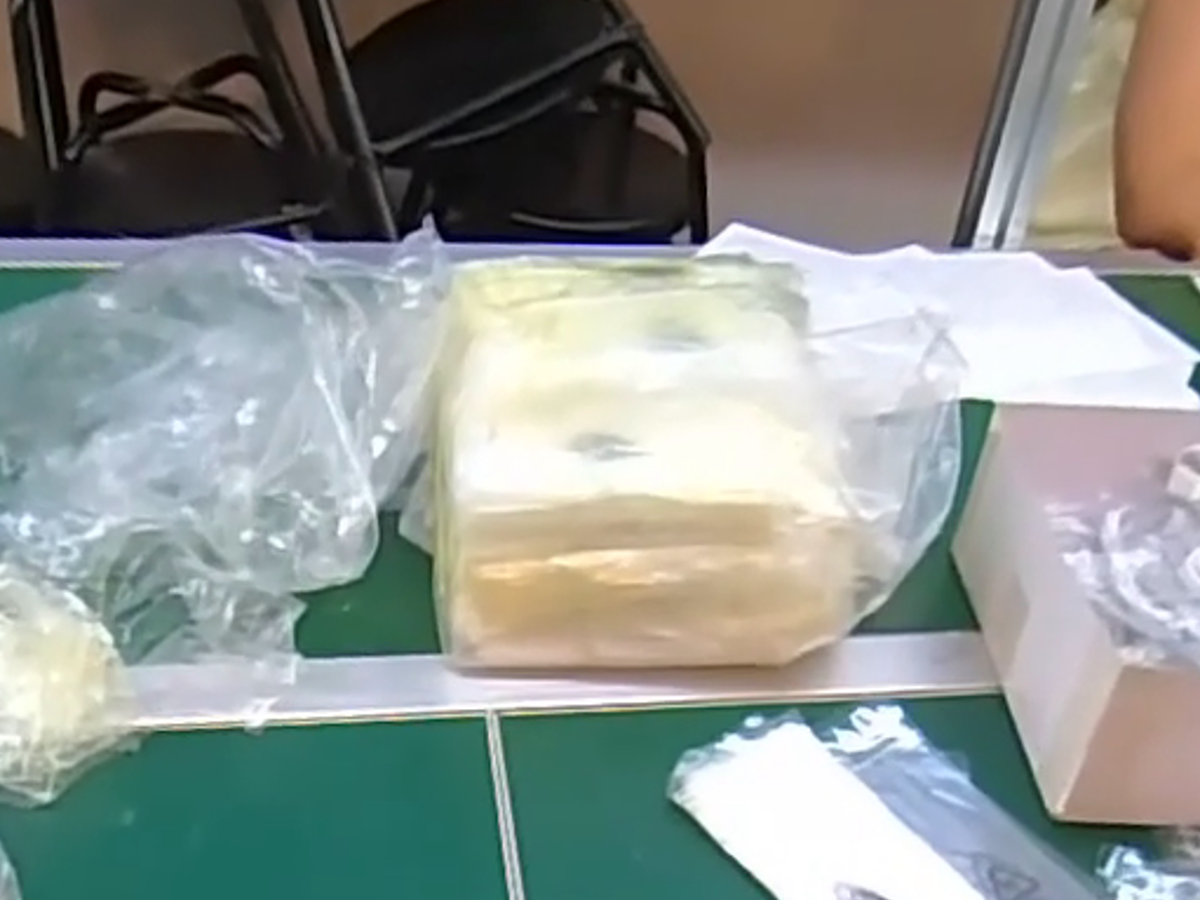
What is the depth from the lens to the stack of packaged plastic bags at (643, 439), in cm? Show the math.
Opposite edges: (429, 470), (844, 470)
Real size across the line of sight ≈ 21.1 cm
Size in the image = 844 - 429 = 415 px
Focal length ≈ 1410 px
Distance from the camera = focal length · real size / size in the image = 1410 · 21.1 / 415 = 71.7 cm
